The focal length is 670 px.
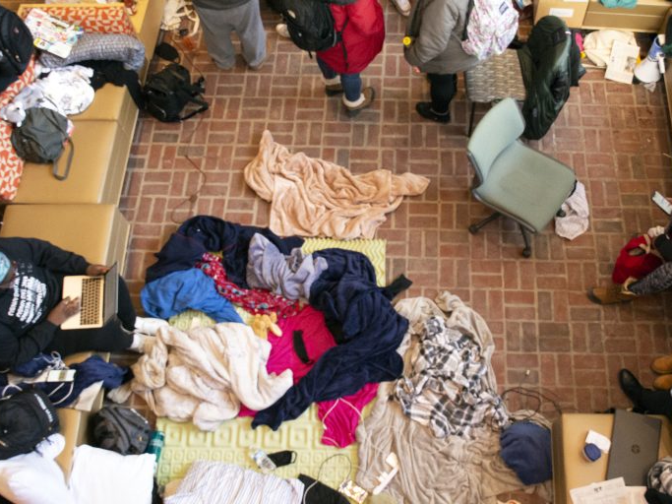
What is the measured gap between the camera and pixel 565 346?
14.8ft

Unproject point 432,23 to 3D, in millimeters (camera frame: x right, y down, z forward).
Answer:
(609, -1446, 4205)

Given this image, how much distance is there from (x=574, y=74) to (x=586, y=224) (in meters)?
1.08

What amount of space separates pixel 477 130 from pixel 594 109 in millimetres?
1793

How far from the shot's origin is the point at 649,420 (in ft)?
12.4

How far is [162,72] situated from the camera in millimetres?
5370

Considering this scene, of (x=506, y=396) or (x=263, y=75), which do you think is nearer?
(x=506, y=396)

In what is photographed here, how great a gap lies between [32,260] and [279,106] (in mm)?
2360

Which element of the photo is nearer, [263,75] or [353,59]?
[353,59]

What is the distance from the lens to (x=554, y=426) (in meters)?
3.95

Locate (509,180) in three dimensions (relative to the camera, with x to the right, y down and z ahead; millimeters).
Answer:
(1178, -486, 4532)

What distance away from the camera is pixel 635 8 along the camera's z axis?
213 inches

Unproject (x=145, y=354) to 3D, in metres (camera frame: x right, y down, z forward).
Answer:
(-1.26, 0.68, 4.40)

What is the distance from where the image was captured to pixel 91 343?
4.20 metres

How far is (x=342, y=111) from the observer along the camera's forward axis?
5.43 m

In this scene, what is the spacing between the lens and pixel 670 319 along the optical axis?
4.56 meters

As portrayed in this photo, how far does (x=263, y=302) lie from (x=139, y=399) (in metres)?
1.06

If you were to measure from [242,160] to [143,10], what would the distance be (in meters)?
1.48

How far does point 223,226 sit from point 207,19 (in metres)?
1.59

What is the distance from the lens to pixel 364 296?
4454mm
